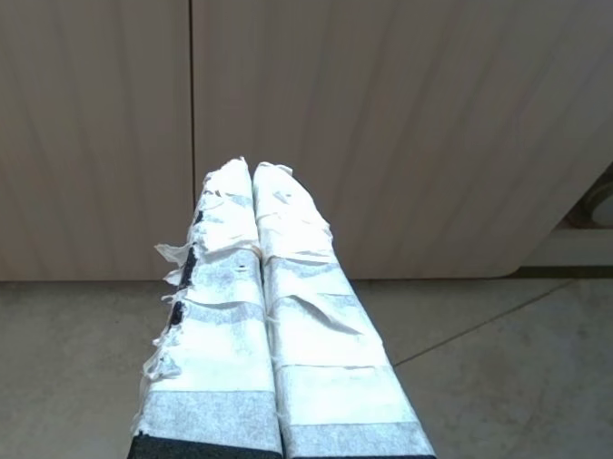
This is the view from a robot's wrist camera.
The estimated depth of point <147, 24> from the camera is 433 mm.
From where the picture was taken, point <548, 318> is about 899 mm away.
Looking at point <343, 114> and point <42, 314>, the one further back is point <42, 314>.
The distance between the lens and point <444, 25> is 477 mm.
